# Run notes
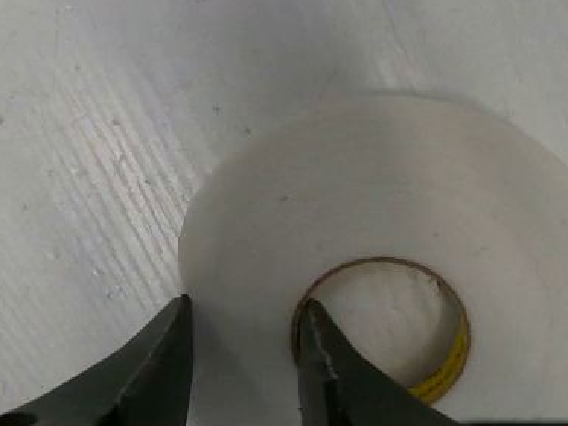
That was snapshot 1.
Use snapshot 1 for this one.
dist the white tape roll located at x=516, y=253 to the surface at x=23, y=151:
12 centimeters
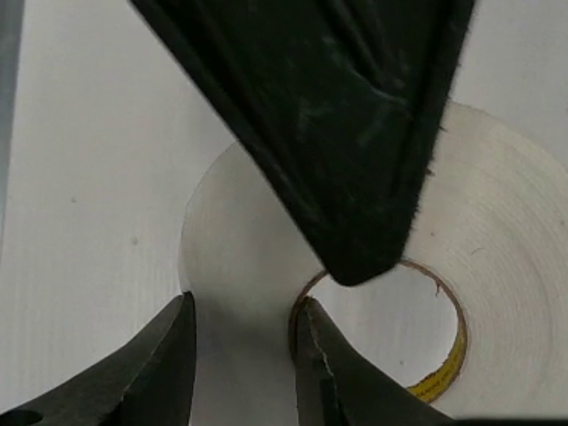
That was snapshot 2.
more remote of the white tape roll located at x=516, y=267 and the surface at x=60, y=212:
the surface at x=60, y=212
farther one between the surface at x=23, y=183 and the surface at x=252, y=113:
the surface at x=23, y=183
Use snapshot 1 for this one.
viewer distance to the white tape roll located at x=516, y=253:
14 centimeters
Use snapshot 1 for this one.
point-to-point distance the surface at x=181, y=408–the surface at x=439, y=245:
7 centimeters
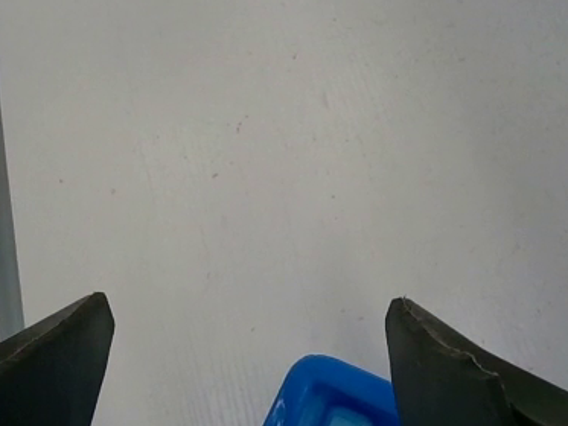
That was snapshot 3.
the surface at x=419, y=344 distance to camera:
12 centimeters
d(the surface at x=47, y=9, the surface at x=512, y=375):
43 centimeters
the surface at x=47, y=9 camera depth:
43 centimeters
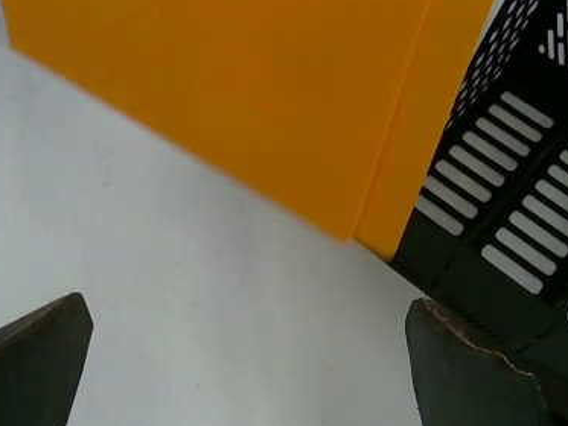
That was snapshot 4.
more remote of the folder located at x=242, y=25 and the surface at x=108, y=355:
the surface at x=108, y=355
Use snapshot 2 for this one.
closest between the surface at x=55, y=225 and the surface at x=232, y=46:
the surface at x=232, y=46
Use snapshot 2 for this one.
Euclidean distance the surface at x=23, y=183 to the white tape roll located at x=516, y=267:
25 centimeters
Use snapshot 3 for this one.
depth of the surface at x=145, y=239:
35 centimeters
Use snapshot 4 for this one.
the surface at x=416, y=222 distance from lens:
45 centimeters
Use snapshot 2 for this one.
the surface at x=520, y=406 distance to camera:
13 centimeters
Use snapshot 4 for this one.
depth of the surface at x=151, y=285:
49 centimeters
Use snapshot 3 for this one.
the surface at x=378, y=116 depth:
35 centimeters
